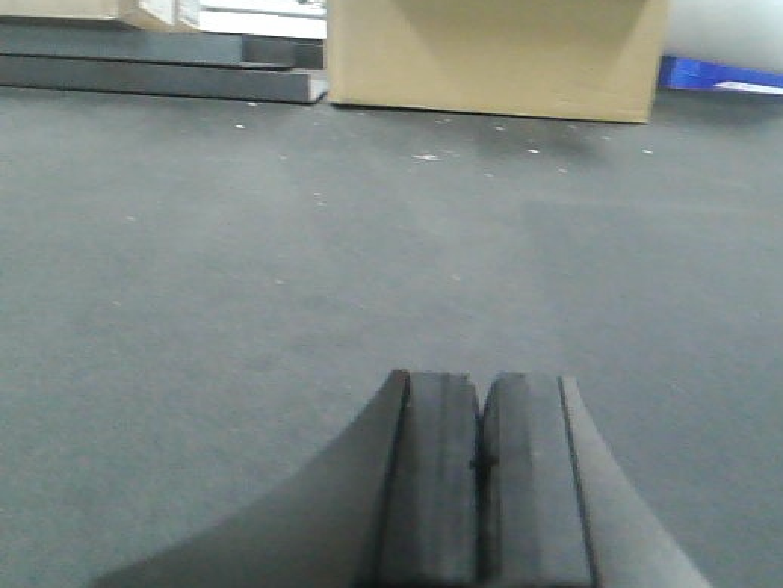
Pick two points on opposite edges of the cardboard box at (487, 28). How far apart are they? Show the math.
Real span ≈ 43.9 cm
Edge pixels: (328, 28), (664, 28)
Span in the image = 664 − 328 = 336 px
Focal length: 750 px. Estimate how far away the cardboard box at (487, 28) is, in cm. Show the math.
Distance = focal length × real span / span in the image = 750 × 43.9 / 336 = 98.0 cm
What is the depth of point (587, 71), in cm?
100.4
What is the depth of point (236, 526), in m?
0.075
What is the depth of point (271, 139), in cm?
82.0
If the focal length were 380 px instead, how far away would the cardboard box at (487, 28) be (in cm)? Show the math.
Distance = focal length × real span / span in the image = 380 × 43.9 / 336 = 49.6 cm
